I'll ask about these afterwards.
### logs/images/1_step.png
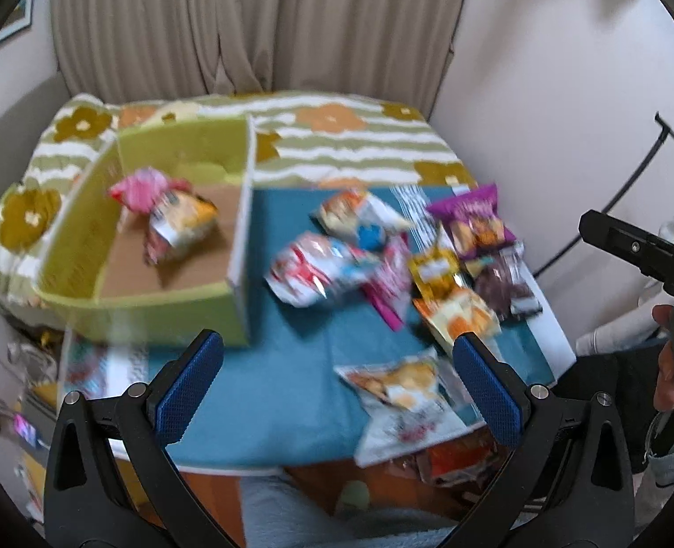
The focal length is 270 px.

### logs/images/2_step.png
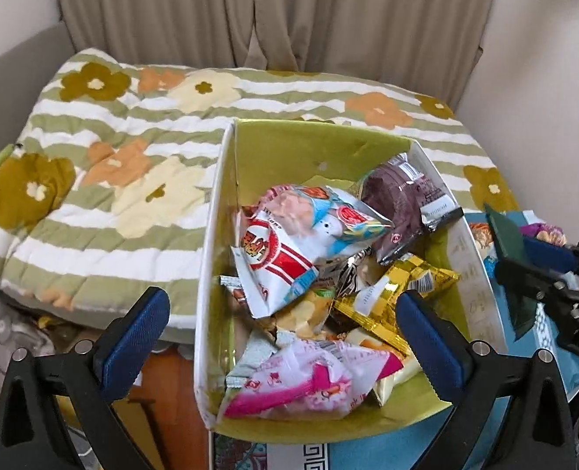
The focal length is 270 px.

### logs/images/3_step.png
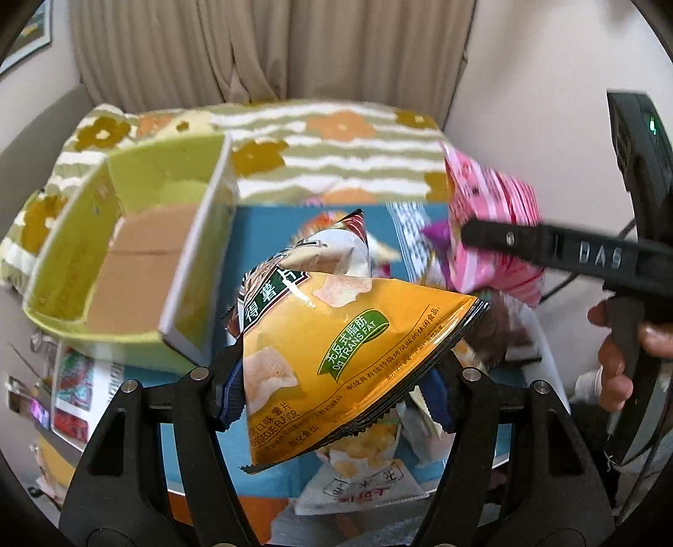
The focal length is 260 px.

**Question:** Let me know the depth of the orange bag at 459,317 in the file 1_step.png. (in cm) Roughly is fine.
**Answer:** Around 30 cm

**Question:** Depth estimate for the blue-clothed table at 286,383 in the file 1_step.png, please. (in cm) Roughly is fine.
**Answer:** Around 28 cm

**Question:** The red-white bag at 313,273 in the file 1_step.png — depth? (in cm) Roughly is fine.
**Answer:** Around 29 cm

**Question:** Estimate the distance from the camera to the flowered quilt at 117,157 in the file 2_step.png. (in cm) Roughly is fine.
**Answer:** Around 69 cm

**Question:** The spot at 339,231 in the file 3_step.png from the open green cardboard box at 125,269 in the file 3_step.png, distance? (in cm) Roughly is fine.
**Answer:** Around 41 cm

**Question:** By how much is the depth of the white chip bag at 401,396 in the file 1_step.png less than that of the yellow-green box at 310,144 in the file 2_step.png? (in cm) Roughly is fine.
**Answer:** 11 cm

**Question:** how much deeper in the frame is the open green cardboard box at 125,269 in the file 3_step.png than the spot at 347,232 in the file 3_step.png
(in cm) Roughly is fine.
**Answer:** Around 21 cm

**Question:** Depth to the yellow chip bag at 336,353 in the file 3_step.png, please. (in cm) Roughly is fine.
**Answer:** Around 8 cm

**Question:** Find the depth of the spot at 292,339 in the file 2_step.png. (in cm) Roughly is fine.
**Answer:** Around 21 cm

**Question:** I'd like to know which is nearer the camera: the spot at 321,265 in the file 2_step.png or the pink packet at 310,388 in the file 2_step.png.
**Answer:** The pink packet at 310,388 in the file 2_step.png

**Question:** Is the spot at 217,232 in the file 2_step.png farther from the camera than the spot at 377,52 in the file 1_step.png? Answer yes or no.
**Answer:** No

